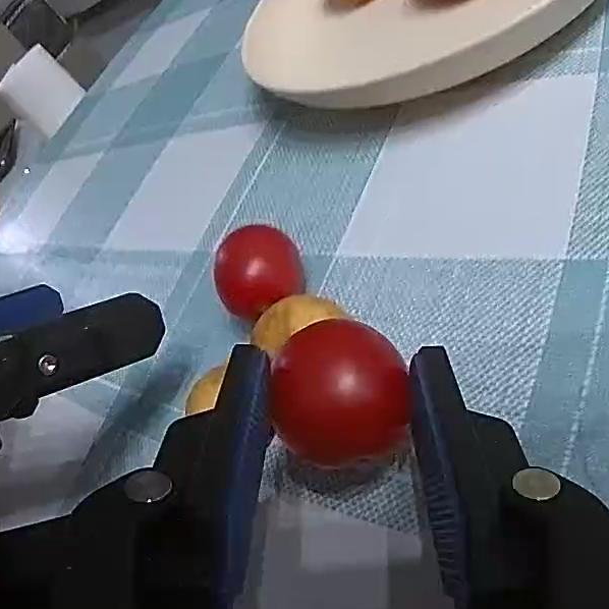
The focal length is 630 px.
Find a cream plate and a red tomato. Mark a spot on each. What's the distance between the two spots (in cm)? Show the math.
Cream plate: pixel (310, 46), depth ≈ 31.1 cm
Red tomato: pixel (338, 386), depth ≈ 11.8 cm
Gap across the image ≈ 12.0 cm
Depth gap = 31.1 − 11.8 = 19.3 cm
Distance = √(gap across the image² + depth gap²) = √(12.0² + 19.3²) = 22.7 cm
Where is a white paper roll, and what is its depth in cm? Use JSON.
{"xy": [39, 88], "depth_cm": 65.2}
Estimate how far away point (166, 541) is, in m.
0.07
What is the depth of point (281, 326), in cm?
15.9
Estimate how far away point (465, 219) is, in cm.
18.8
